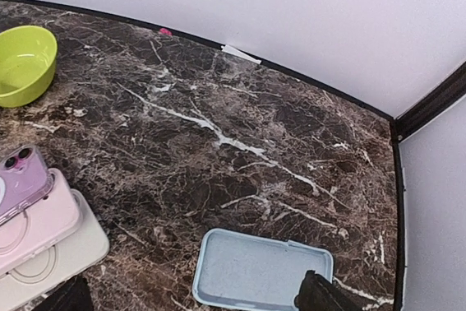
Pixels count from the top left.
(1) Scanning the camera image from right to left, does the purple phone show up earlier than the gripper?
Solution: no
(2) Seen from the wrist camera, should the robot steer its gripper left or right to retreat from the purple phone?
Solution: right
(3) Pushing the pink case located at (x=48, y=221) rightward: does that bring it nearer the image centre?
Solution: yes
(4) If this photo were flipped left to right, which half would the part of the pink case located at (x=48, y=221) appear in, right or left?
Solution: right
